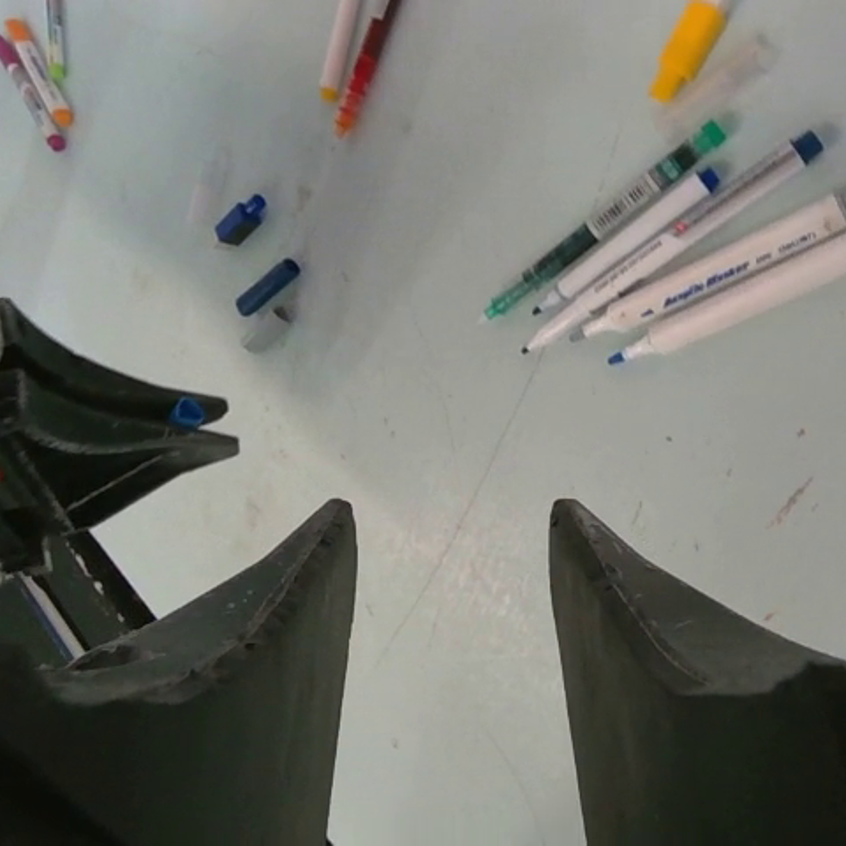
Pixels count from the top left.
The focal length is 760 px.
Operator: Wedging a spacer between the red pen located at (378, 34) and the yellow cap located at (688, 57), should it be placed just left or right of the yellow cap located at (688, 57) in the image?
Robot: left
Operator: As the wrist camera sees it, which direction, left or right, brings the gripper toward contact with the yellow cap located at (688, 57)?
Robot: right
